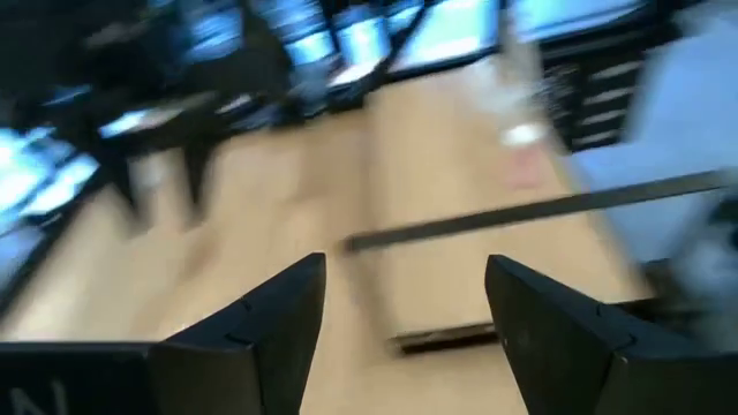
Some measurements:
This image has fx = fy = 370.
Operator: how far away is point 472,288 from the camera in this shot
I need it in millimeters. Answer in JSON.
Robot: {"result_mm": 322}
Operator: Tell me how far into the scene point 168,214 sits, measured from the camera. I need it in millimeters. Answer in JSON.
Robot: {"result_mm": 565}
Operator: Is point 597,69 or is point 324,371 the farther one from the camera? Answer in JSON.
Robot: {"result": "point 597,69"}
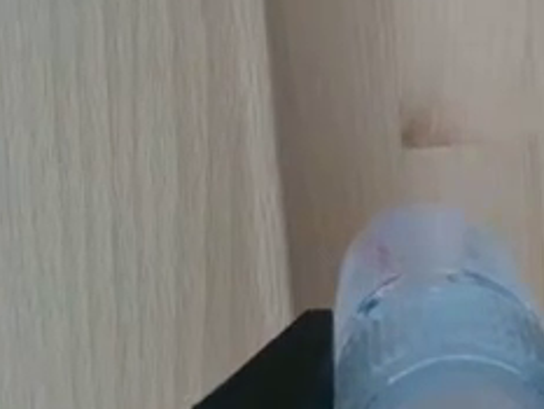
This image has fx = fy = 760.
Operator: how far away is point 10,335 from the camera in this shot
I need it in millimeters. Answer in JSON.
Robot: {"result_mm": 233}
Operator: Tell me how far into the scene point 99,230 sits, measured from the camera. I need it in millimeters. Answer in JSON.
Robot: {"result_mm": 230}
Operator: Is point 377,47 or is point 440,368 the farther one from the camera? Answer in JSON.
Robot: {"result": "point 377,47"}
